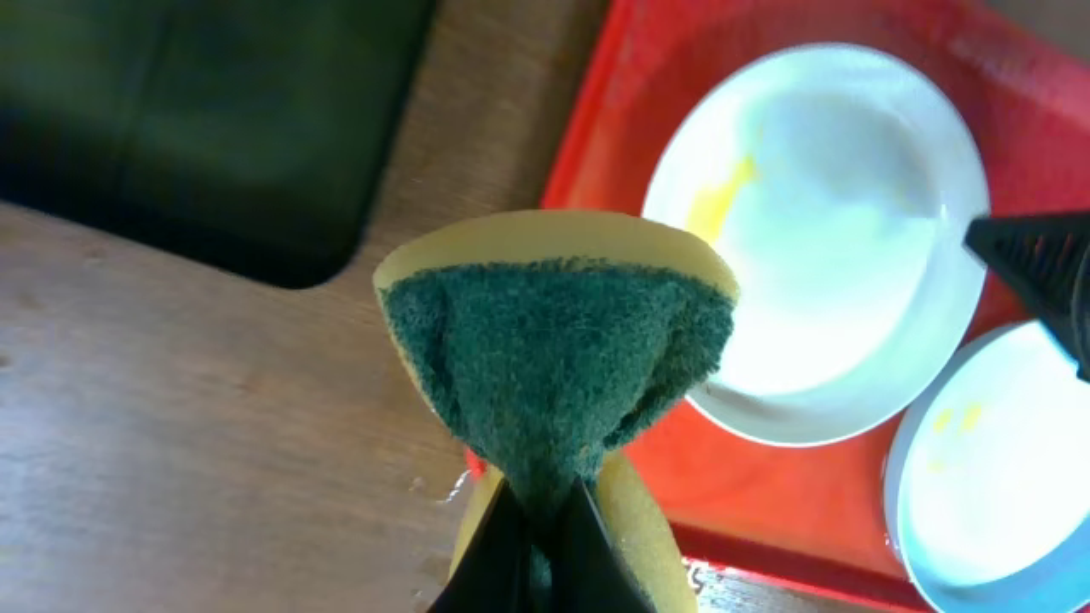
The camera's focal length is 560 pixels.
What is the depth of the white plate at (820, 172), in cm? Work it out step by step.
Actual size ≈ 19.7 cm
Edges: (778, 53), (872, 427)
Size in pixels = sqrt((872 - 778)^2 + (427 - 53)^2) = 386 px
Distance from the camera = focal length * actual size / size in pixels = 560 * 19.7 / 386 = 28.6 cm
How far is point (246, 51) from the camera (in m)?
0.218
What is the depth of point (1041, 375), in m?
0.323
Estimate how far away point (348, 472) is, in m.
0.253
